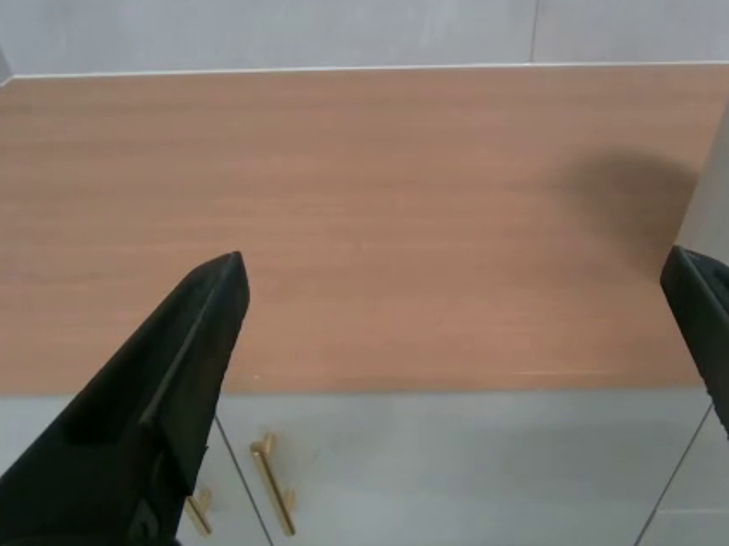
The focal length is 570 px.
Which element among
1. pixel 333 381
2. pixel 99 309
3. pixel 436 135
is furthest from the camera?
pixel 436 135

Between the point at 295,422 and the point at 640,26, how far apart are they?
75.8cm

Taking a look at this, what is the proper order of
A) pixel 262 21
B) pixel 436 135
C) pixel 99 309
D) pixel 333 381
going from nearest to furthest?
pixel 333 381 → pixel 99 309 → pixel 436 135 → pixel 262 21

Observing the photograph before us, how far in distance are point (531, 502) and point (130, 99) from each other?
2.394 feet

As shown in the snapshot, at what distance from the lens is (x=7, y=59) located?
0.89 m

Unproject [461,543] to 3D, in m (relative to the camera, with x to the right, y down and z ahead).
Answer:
(0.107, 0.302, 0.612)

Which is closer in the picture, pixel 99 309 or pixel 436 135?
pixel 99 309

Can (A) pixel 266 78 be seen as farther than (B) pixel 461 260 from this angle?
Yes

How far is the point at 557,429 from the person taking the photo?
449 mm

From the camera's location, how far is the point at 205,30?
2.781ft

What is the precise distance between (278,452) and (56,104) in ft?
2.03

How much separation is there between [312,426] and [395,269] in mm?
145

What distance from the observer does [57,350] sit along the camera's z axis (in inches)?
17.24

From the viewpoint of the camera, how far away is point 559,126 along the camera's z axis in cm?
68.7

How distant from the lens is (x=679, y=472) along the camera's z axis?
0.50 meters

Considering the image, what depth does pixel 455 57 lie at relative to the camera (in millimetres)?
855

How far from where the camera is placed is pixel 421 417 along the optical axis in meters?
0.44

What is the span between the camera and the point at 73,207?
0.60m

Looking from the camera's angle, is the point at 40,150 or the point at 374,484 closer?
the point at 374,484

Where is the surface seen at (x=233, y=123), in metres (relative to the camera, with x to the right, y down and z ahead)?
(-0.164, -0.189, 0.738)

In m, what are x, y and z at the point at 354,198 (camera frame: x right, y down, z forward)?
(-0.010, -0.074, 0.578)

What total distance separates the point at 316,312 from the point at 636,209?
33.1 cm

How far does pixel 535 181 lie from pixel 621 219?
3.95 inches
